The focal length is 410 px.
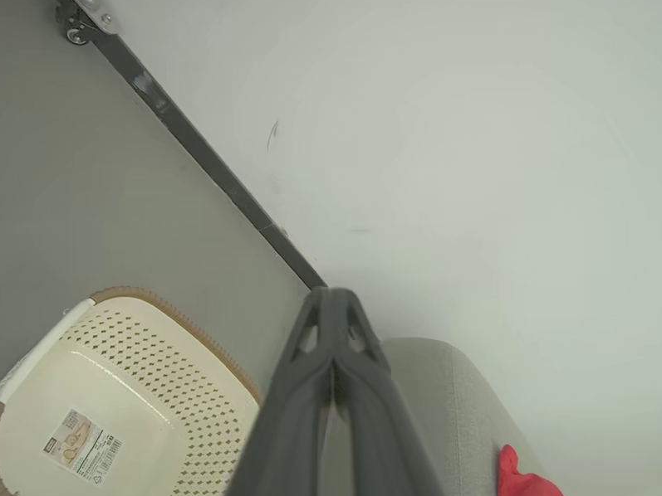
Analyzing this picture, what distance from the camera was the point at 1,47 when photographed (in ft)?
1.95

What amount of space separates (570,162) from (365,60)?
416 millimetres

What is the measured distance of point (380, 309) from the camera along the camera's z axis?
1.07m

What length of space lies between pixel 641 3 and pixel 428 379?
0.67 metres

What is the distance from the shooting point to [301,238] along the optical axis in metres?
0.97

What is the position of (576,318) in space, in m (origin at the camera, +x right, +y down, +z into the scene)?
(0.591, 0.169, 0.970)

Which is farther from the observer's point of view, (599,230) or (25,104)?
(599,230)

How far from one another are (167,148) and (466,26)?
58.2 cm

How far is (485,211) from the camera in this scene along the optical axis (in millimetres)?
835

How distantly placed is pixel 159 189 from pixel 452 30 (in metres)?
0.57

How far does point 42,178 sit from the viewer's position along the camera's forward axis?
58.0cm

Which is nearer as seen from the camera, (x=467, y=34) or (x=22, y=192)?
(x=22, y=192)

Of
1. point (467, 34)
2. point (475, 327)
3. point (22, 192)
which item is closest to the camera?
point (22, 192)

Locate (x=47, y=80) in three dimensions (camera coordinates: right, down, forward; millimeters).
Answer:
(-448, -267, 640)

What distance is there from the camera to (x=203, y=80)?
2.522 ft

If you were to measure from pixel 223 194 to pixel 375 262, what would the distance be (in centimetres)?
38.2

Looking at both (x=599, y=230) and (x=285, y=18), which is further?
(x=599, y=230)

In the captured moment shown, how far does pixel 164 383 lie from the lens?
56.8cm

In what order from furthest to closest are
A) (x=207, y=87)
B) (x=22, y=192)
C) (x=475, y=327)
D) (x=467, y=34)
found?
1. (x=475, y=327)
2. (x=207, y=87)
3. (x=467, y=34)
4. (x=22, y=192)

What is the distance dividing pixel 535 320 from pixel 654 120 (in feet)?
1.70

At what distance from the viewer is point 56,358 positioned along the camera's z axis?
50.7 cm

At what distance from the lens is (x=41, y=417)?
0.47 metres

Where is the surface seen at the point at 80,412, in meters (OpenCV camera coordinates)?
(-0.312, 0.207, 0.512)
